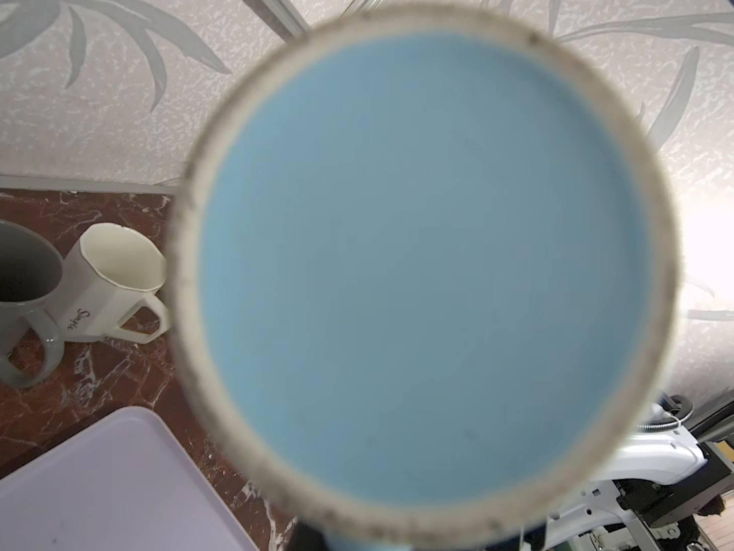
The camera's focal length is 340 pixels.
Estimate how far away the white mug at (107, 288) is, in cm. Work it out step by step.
True span ≈ 11.6 cm
Edges: (107, 336), (109, 223)
Apparent span = √((109 - 107)² + (336 - 223)²) = 113 px
Depth = focal length · true span / apparent span = 340 · 11.6 / 113 = 34.9 cm
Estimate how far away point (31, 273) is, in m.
0.30
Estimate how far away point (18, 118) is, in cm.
41.2
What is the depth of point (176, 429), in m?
0.40
